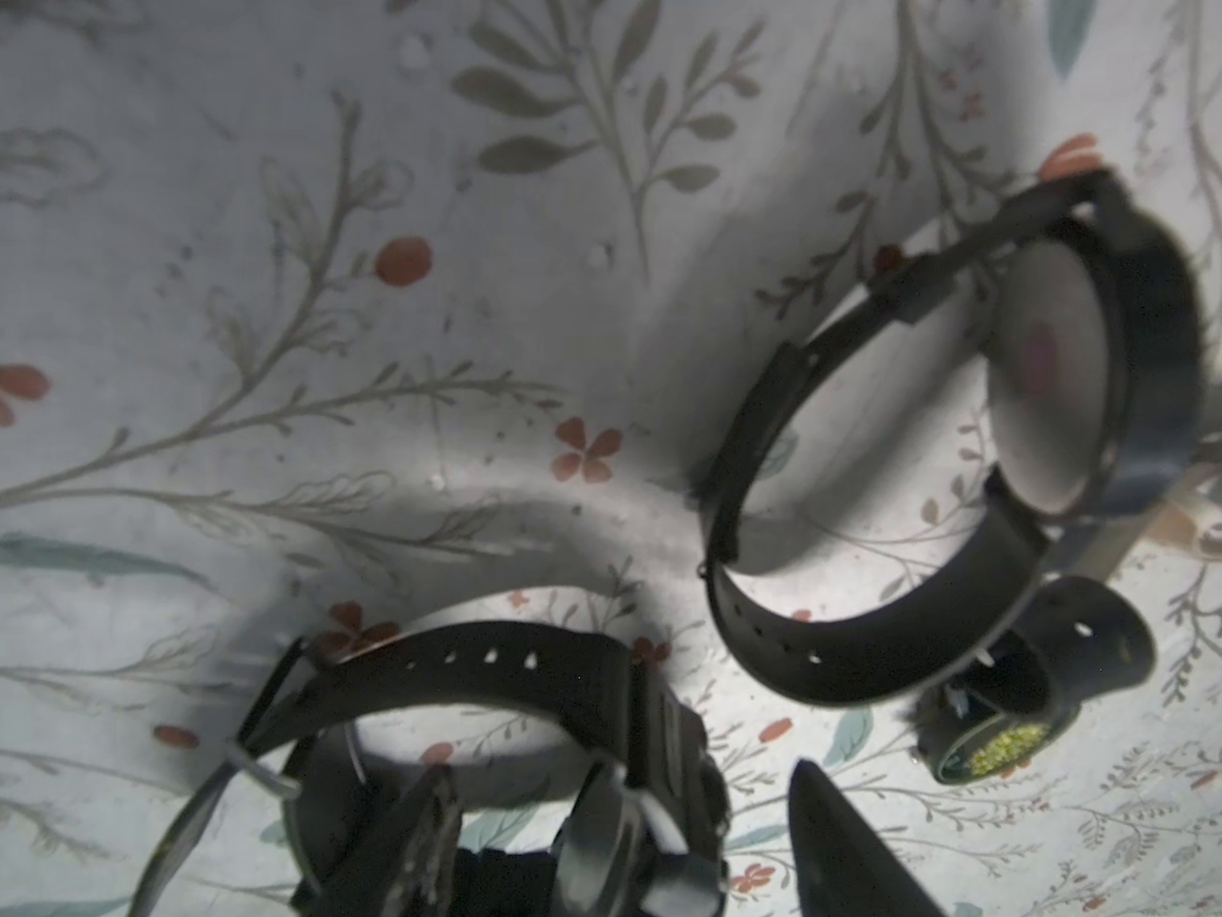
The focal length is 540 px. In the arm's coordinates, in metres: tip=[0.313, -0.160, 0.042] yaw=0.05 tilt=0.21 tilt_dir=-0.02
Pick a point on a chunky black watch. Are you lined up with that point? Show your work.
Chunky black watch: pixel (646, 751)
Going straight down, the gripper lands at: (616, 788)
Gap right in the picture ~ 0.005 m
Gap up in the picture ~ 0.015 m
Picture right, in the arm's axes = (cos(yaw), sin(yaw)) = (cos(0.05), sin(0.05)) = (0.999, 0.050)
Picture up, in the arm's axes = (-sin(yaw), cos(yaw)) = (-0.050, 0.999)
Move = gap right * picture right + gap up * picture up = 0.005 * (0.999, 0.050) + 0.015 * (-0.050, 0.999) = (0.004, 0.015) m
New position = tip + move = (0.313, -0.160) + (0.004, 0.015) = (0.317, -0.145) m
Length of the move = sqrt(0.004**2 + 0.015**2) = 0.016 m
Lined up (within 0.02 m)? 0.016 < 0.02, so yes
